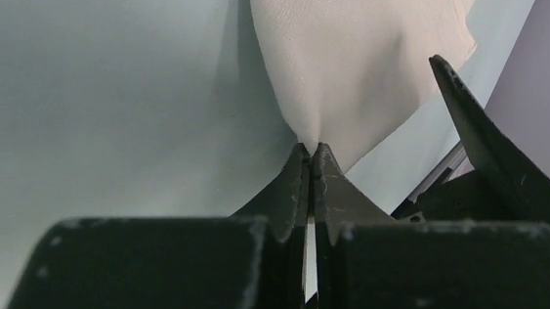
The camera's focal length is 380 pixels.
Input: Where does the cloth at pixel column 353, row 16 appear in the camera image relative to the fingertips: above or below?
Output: above
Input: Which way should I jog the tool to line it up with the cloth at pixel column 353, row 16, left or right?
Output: right
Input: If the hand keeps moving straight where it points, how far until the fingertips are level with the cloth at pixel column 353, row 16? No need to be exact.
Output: approximately 6 centimeters
